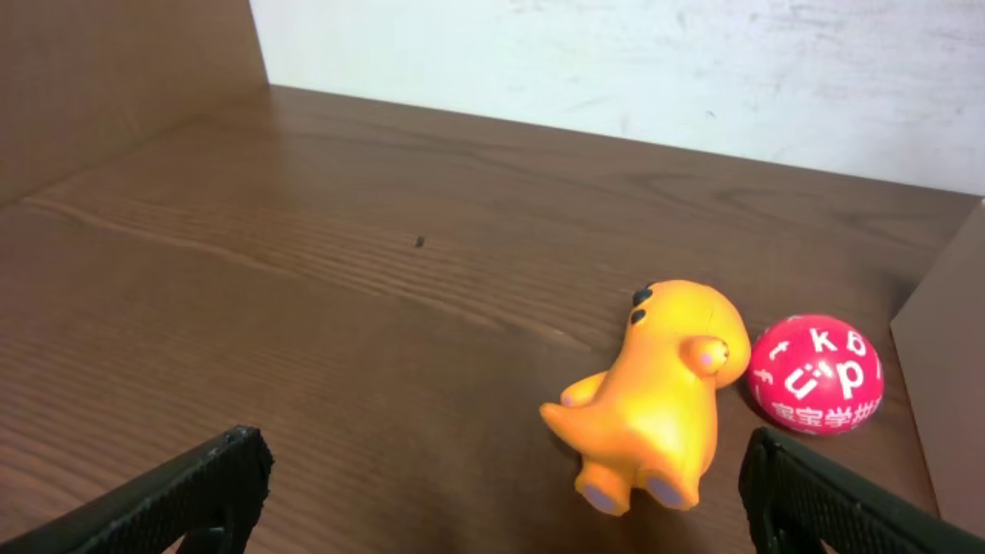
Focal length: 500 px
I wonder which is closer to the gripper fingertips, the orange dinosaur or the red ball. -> the orange dinosaur
